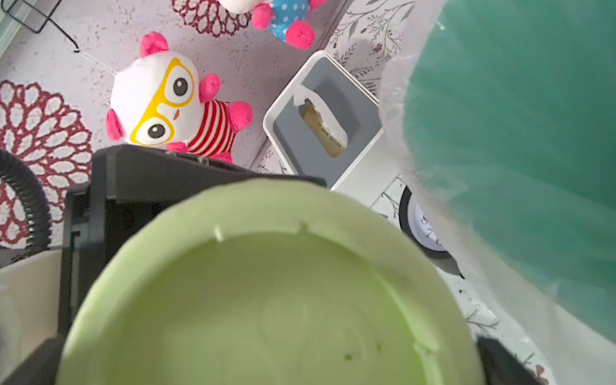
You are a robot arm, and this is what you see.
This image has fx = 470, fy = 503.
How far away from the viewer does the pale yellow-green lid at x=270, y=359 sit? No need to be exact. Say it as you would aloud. Nine centimetres.
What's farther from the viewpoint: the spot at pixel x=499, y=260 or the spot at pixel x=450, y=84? The spot at pixel x=450, y=84.
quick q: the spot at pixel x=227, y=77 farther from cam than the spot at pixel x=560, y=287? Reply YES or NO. YES.
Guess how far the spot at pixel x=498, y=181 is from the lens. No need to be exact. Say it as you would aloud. Eighteen centimetres.
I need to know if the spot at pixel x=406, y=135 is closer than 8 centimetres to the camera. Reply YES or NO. NO.
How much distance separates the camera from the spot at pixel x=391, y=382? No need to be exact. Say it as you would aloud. Nine centimetres.
